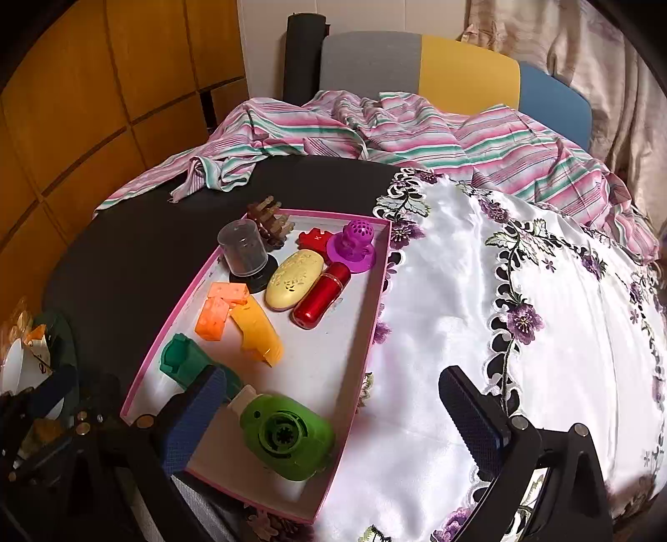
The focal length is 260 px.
- Any idea how far the surface at (287, 472) is from the green gadget seen at (288, 434)? In inches, please.
- distance from the surface at (287, 472) to the green gadget seen at (288, 434) is roughly 1.1 in
- Is the green gadget seen at (288, 434) located more distant from the camera compared to the white embroidered cloth seen at (542, 333)? (yes/no)
- no
- In terms of distance from the camera, does the surface at (522, 378) exceed the surface at (201, 282)? (yes/no)
- no
- Could you estimate how far the surface at (344, 457) is from the camera? In inches, please.
- The distance between the lens and the surface at (344, 457) is 6.4 in.
- Quick one: depth of the surface at (287, 472)? In inches, please.
- Measured from the camera, the surface at (287, 472) is 5.2 in away.
- How far from the camera would you say the surface at (252, 479) is? In inches, please.
- Looking through the camera, the surface at (252, 479) is about 6.0 in away.
- Report the depth value at the surface at (344, 152). In inches, please.
- From where the picture was taken, the surface at (344, 152) is about 20.6 in away.
- Let me know the depth of the surface at (391, 149). In inches, please.
- The surface at (391, 149) sits 21.8 in from the camera.
